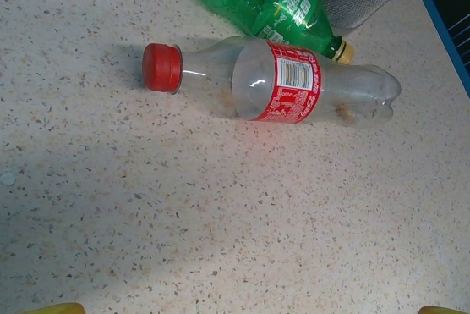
Input: From the camera's perspective, is 'to the right of the yellow cap at 343,55' a wrong description of where the bottle at 254,78 is?
Output: Yes
Input: Pick the item nearer the photo's left edge: the yellow cap at 343,55 or the bottle at 254,78?
Output: The bottle
